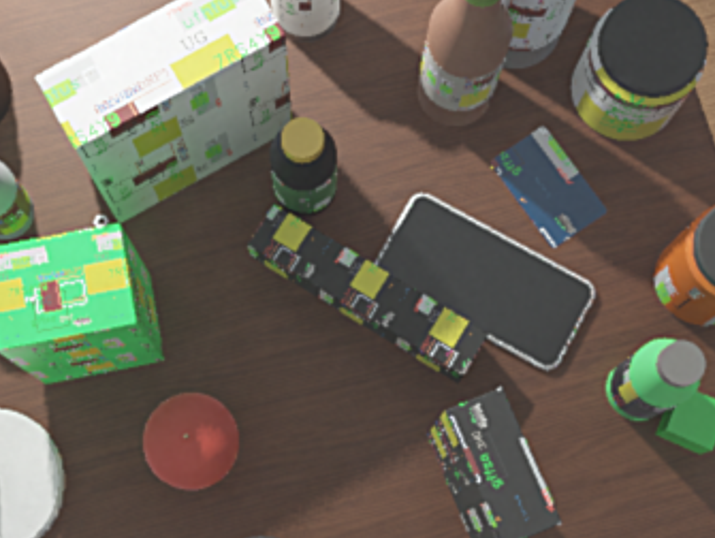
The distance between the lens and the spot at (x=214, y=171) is 114.4 cm.
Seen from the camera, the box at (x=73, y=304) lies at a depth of 94.7 cm.
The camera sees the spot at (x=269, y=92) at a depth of 104.2 cm.
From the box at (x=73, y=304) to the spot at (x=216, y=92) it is 17.5 cm.
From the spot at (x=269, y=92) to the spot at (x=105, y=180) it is 13.6 cm.
